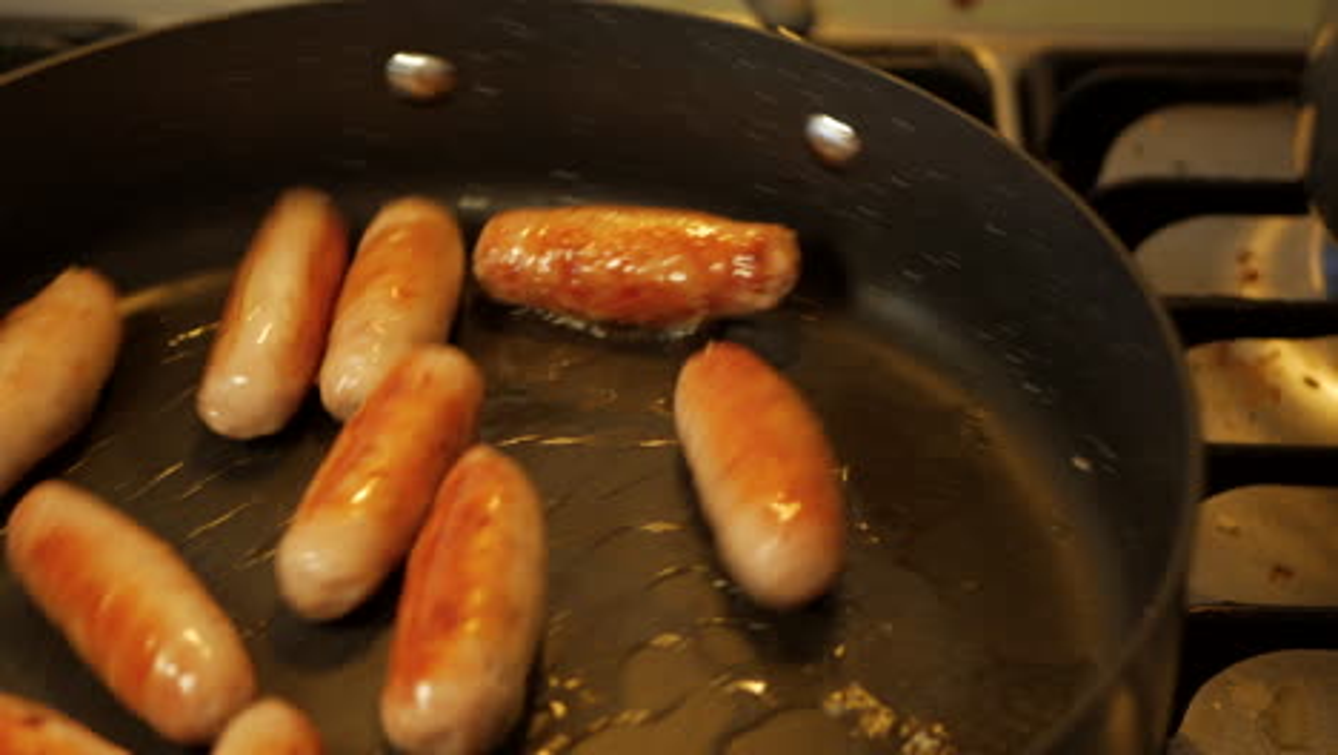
Going straight from the surface at (564, 12) to the sausage at (636, 264) covers 8.5 centimetres.
Measured from the camera, the surface at (564, 12) is 62.1 centimetres away.
The distance of the surface at (956, 418) from the surface at (341, 501) is about 17.5 centimetres.
The distance from the camera to the surface at (253, 447) comes out to 57.9 centimetres.
